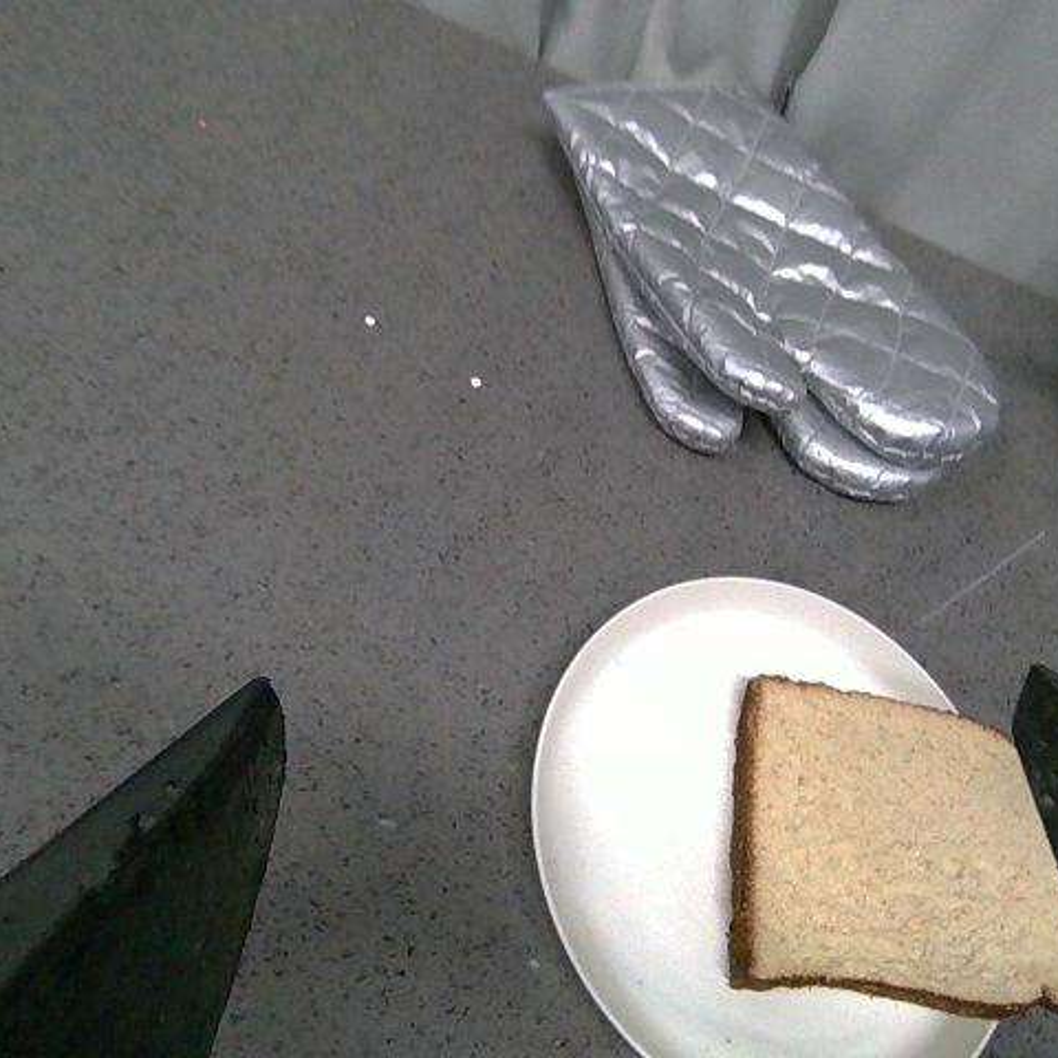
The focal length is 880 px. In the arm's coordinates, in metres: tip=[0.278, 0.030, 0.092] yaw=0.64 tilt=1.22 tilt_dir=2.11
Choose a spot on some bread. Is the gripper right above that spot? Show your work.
Bread: pixel (898, 876)
Spot straight below the gripper: (389, 1028)
Offset right in the image ≈ 0.169 m
Offset up in the image ≈ 0.053 m
Image right, in the arm's axes = (cos(yaw), sin(yaw)) = (cos(0.64), sin(0.64)) = (0.802, 0.597)
Image up, in the arm's axes = (-sin(yaw), cos(yaw)) = (-0.597, 0.802)
Move = offset right × image right + offset up × image up = 0.169 × (0.802, 0.597) + 0.053 × (-0.597, 0.802) = (0.104, 0.143) m
New position = tip + move = (0.278, 0.030) + (0.104, 0.143) = (0.382, 0.173) m
Length of the move = √(0.104² + 0.143²) = 0.177 m
Lined up (within 0.02 m)? 0.177 ≥ 0.02, so no
